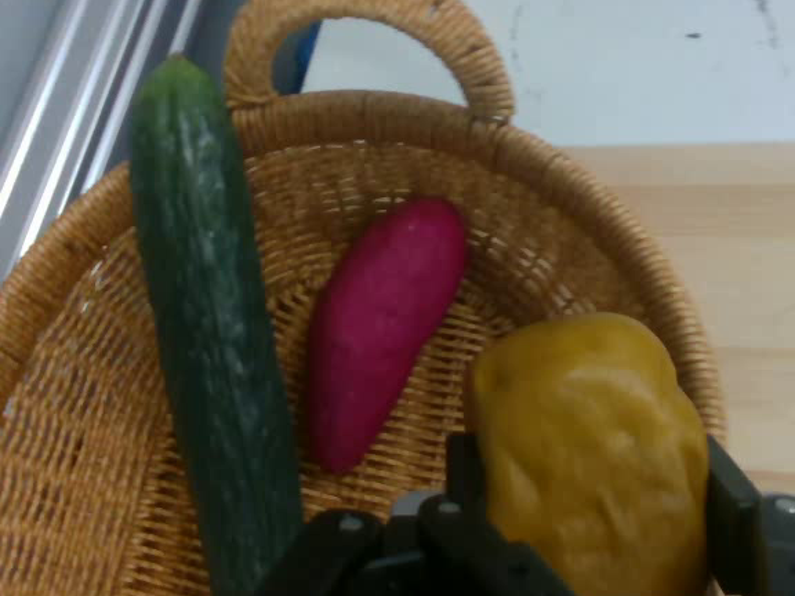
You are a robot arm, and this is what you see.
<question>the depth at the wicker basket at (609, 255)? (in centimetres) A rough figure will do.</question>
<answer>~28 centimetres</answer>
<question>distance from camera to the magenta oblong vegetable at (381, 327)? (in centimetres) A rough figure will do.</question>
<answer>~31 centimetres</answer>
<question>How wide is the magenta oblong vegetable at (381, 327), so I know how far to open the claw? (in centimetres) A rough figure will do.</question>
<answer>~4 centimetres</answer>
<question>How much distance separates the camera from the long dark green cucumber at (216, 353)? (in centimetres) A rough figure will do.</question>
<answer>~28 centimetres</answer>
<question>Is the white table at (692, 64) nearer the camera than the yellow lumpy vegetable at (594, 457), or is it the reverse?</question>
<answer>the yellow lumpy vegetable</answer>
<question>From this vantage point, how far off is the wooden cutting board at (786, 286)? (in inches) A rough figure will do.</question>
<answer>~13 inches</answer>
